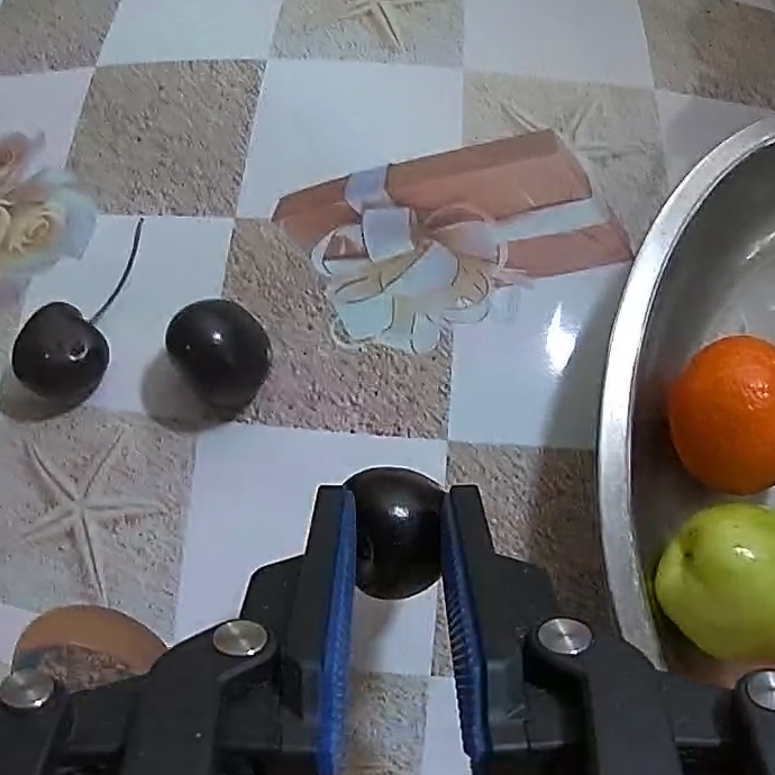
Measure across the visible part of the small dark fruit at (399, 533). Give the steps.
True span ~ 2.6 cm
Edge pixels: (391, 467), (408, 598)
Span in pixels = sqrt((408 - 391)**2 + (598 - 467)**2) = 132 px
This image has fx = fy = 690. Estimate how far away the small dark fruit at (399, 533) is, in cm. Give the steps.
Distance from the camera = focal length * true span / span in pixels = 690 * 2.6 / 132 = 13.6 cm
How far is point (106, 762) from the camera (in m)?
0.060
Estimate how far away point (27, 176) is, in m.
0.211
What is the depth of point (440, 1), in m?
0.230
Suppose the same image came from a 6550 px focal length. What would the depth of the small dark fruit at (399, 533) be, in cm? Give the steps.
Distance from the camera = focal length * true span / span in pixels = 6550 * 2.6 / 132 = 129.0 cm
